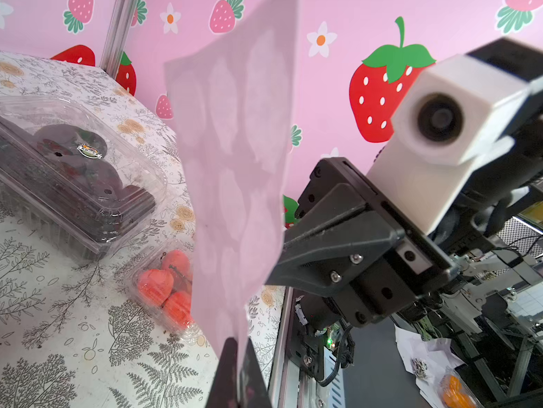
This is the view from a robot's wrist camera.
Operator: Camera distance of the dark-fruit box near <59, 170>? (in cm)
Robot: 21.1
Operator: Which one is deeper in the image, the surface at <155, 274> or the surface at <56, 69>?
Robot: surface at <56, 69>
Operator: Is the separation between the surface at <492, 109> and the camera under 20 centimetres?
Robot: yes
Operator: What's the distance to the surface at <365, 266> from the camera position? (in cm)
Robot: 14.5
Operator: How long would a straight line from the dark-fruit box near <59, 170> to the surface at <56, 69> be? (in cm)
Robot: 44.2
